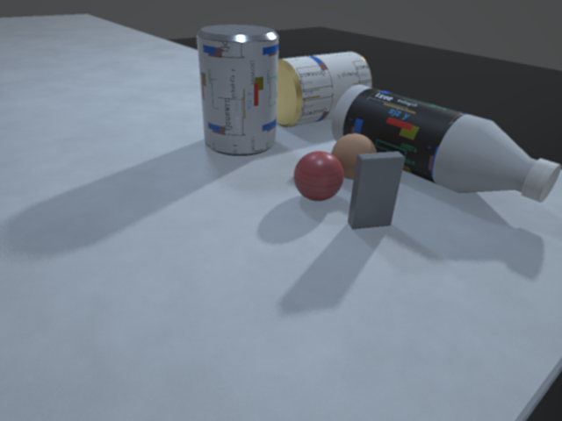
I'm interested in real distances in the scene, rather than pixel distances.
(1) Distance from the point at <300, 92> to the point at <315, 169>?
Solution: roughly 15.3 cm
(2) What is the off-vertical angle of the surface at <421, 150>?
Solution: roughly 7 degrees
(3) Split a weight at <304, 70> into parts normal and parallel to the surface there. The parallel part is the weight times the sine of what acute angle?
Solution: roughly 37 degrees
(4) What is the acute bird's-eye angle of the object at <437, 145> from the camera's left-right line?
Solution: roughly 49 degrees
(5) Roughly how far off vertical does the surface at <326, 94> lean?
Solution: roughly 8 degrees
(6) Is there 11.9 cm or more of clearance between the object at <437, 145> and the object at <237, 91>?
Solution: no
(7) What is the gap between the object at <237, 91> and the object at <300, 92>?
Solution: roughly 2.6 cm
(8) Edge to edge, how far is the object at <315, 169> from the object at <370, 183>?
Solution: roughly 2.1 cm
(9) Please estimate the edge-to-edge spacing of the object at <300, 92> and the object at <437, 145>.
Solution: roughly 4.0 cm
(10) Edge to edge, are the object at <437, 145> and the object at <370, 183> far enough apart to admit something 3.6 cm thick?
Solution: yes
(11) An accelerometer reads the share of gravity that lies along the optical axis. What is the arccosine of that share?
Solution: roughly 58 degrees
